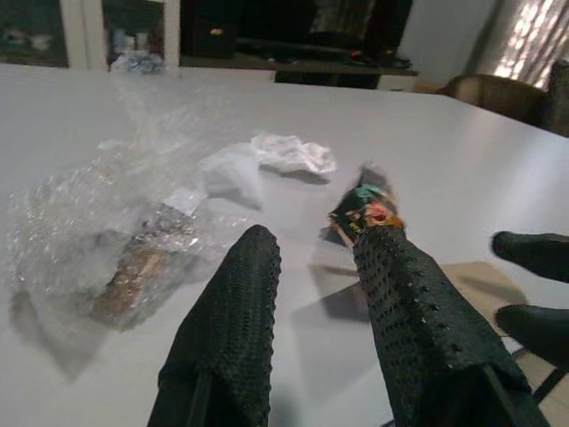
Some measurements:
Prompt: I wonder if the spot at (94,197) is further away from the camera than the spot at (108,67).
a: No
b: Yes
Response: a: No

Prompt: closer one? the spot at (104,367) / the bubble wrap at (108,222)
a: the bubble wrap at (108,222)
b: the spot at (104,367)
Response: b: the spot at (104,367)

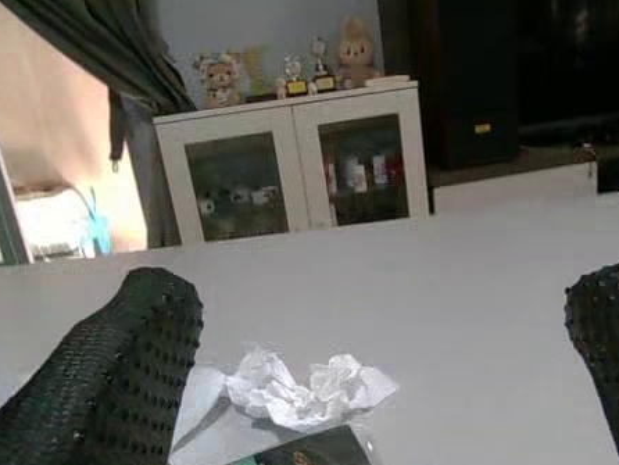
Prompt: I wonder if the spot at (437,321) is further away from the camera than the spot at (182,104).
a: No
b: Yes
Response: a: No

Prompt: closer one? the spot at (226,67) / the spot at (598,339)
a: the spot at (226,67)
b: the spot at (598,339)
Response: b: the spot at (598,339)

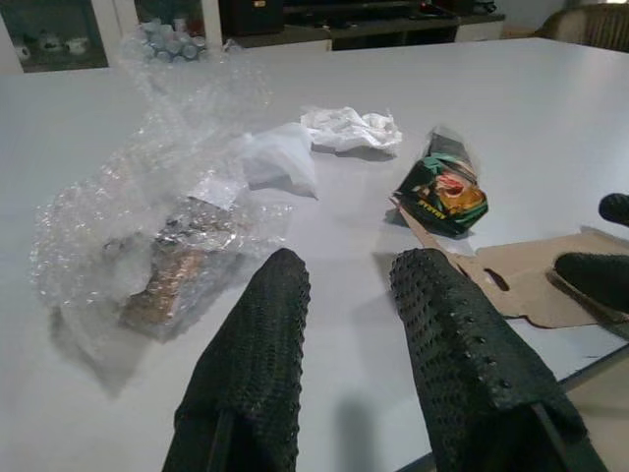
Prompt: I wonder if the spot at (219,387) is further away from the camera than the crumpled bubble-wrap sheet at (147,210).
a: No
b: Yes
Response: a: No

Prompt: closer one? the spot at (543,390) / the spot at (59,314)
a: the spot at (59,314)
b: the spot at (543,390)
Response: b: the spot at (543,390)

